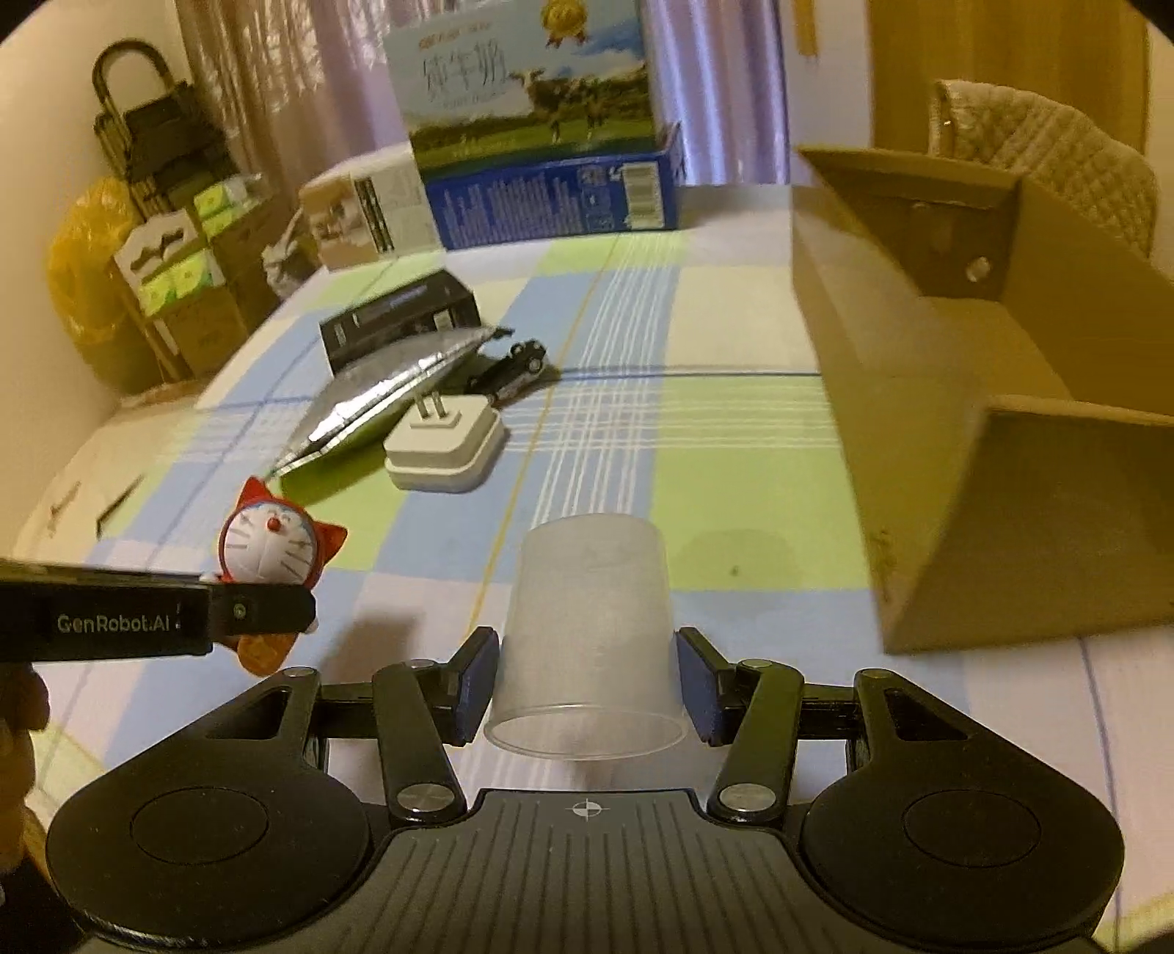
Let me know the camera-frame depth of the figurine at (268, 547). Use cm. roughly 18.8 centimeters
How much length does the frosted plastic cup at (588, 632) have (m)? roughly 0.068 meters
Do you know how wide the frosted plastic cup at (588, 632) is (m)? roughly 0.042 meters
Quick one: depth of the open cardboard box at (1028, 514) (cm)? roughly 13.3 centimeters
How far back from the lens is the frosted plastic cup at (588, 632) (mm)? roughly 127 millimeters
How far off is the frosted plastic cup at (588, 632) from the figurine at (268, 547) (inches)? roughly 5.4 inches
